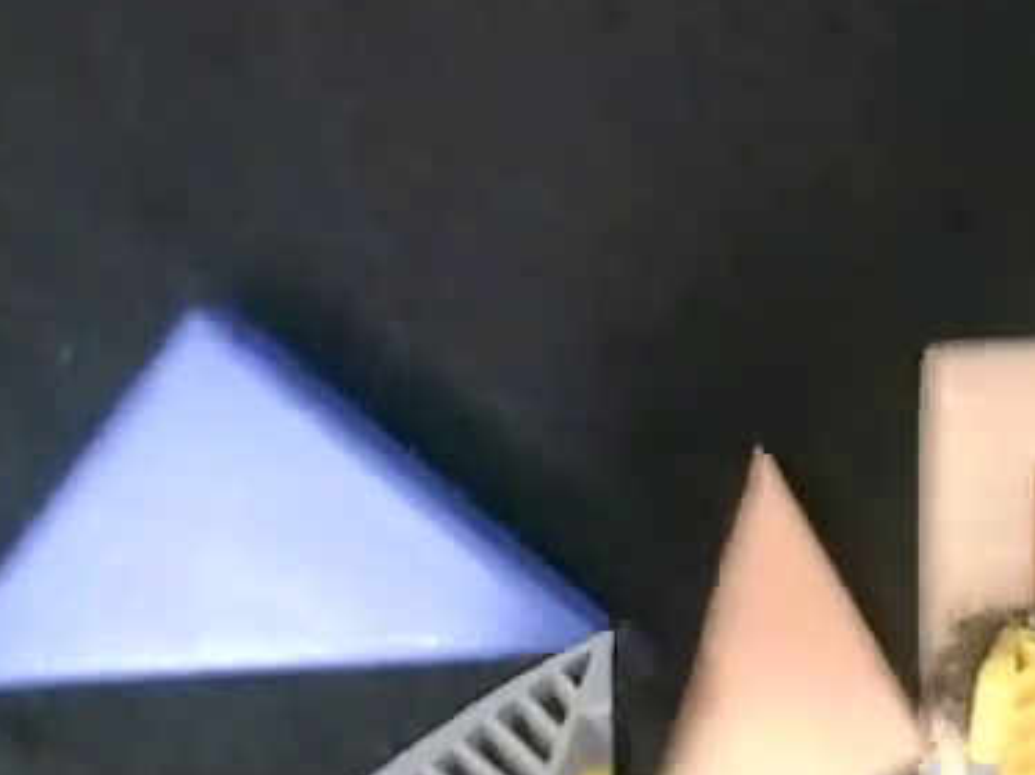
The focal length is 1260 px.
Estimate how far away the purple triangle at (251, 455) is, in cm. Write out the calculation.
True size ≈ 3.2 cm
Endpoints: (244, 330), (264, 670)
Size in the image = √((264 − 244)² + (670 − 330)²) = 341 px
Distance = focal length × true size / size in the image = 1260 × 3.2 / 341 = 11.8 cm
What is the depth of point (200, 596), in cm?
11.6
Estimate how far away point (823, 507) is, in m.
0.119
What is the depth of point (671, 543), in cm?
12.0
